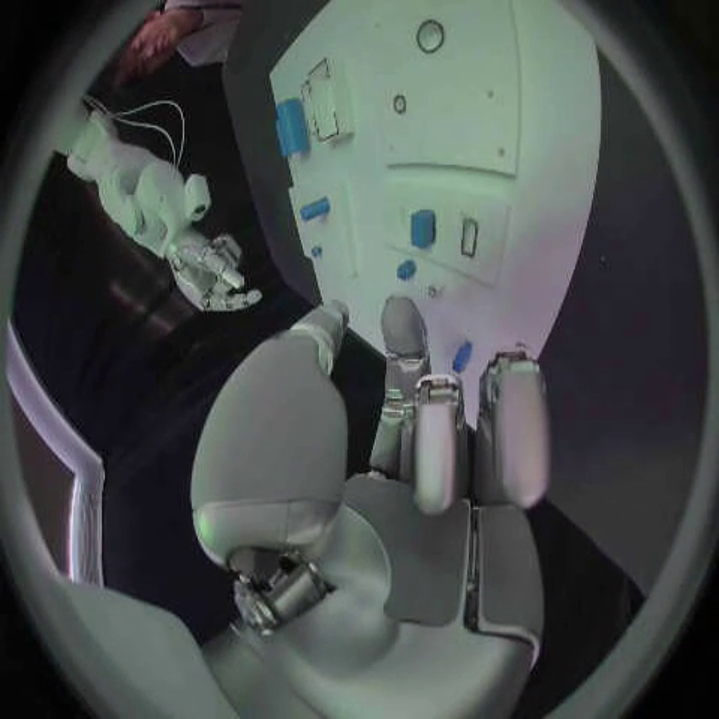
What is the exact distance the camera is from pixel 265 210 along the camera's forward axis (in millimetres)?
351

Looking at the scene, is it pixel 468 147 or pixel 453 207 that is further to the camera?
pixel 453 207

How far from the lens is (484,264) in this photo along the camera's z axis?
0.136 m

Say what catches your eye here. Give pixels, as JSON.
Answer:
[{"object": "board", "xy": [526, 150]}]

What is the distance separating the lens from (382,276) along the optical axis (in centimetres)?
22.7

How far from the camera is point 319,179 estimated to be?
21.4 centimetres

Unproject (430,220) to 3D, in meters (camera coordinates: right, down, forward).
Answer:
(0.053, -0.088, 0.142)

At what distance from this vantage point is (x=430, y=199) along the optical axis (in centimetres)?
13.9

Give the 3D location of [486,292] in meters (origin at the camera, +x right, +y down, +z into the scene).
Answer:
(0.102, -0.045, 0.149)

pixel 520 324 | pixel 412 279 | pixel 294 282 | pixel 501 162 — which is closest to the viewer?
pixel 501 162

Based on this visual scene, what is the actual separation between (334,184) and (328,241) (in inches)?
2.73

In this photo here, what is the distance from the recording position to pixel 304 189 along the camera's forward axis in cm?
24.2

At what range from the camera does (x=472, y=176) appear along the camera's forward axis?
10.8 cm

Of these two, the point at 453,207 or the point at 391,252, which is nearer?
the point at 453,207

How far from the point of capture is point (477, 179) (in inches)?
4.21

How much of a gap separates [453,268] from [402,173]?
7.9 cm

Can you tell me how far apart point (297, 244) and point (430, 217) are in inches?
10.47

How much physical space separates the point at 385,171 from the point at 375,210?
35 millimetres
